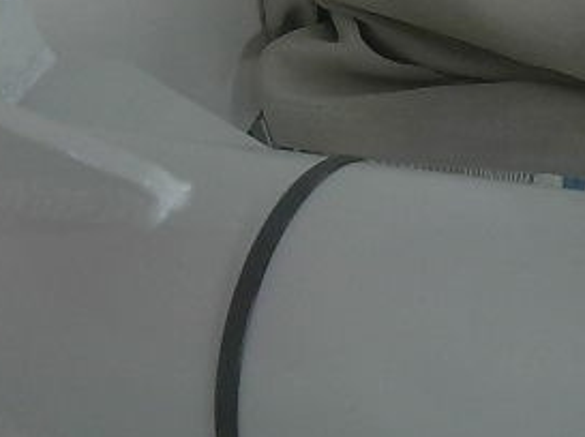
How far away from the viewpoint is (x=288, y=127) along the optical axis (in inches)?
26.74

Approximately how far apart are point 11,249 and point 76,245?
0.075ft

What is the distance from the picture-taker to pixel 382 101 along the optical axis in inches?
25.98

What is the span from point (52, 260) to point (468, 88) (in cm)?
39.6

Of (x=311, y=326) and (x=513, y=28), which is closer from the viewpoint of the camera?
(x=311, y=326)

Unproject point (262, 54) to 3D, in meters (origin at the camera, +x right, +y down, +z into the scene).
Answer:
(-0.020, -0.111, 0.673)

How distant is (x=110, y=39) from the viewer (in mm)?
545

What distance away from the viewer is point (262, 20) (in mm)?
692

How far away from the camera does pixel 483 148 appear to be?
2.114 feet

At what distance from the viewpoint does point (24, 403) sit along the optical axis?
0.326 metres

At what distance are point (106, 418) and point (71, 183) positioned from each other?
72mm

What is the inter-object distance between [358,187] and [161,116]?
14.7cm

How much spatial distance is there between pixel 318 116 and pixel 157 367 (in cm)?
38.9

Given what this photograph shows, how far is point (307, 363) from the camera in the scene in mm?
277

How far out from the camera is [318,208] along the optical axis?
297 mm

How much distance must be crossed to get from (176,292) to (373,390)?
0.067 m

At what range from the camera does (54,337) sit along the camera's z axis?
31.6 centimetres

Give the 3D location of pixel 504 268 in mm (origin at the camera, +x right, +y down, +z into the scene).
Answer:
(58, 14, 268)

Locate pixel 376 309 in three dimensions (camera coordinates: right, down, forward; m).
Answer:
(0.023, 0.025, 0.272)
